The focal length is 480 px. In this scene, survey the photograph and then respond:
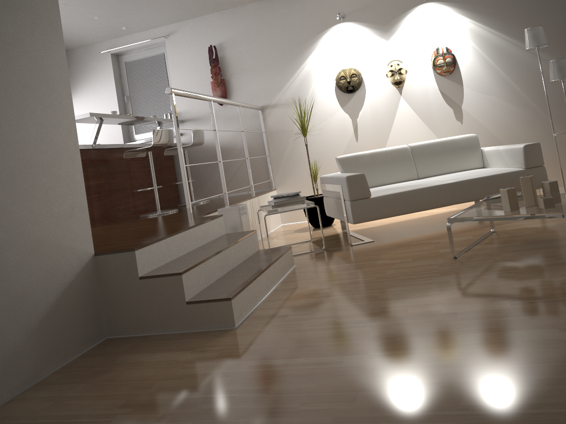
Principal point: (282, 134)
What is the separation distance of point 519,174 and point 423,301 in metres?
2.25

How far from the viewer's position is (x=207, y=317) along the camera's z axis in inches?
96.1

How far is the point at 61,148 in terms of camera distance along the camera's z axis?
8.26 feet

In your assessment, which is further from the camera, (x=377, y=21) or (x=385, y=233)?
(x=377, y=21)

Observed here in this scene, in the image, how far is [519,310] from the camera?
203 centimetres

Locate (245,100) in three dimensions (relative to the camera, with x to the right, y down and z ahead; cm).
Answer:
(-47, -44, 611)

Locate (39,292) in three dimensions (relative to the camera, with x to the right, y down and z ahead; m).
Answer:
(-1.12, 0.73, 2.22)

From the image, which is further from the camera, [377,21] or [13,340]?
[377,21]

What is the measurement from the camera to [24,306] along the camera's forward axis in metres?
2.12

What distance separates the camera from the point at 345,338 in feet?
6.69

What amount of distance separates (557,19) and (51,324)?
5399 millimetres

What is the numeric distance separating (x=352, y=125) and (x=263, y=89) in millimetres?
1196

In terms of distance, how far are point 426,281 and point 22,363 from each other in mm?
1987

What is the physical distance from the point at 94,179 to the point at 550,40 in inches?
194

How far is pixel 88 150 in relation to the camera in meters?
4.68

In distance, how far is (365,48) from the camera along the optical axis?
571cm

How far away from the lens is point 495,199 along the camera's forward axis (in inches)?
131

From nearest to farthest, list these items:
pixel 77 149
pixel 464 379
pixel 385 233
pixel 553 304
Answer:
pixel 464 379 → pixel 553 304 → pixel 77 149 → pixel 385 233

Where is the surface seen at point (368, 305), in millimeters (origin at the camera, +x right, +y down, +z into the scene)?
(427, 851, 2406)

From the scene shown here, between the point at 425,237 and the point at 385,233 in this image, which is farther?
the point at 385,233

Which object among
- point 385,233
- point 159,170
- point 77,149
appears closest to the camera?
point 77,149

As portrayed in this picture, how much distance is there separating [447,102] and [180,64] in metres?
3.37

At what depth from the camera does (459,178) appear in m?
4.08
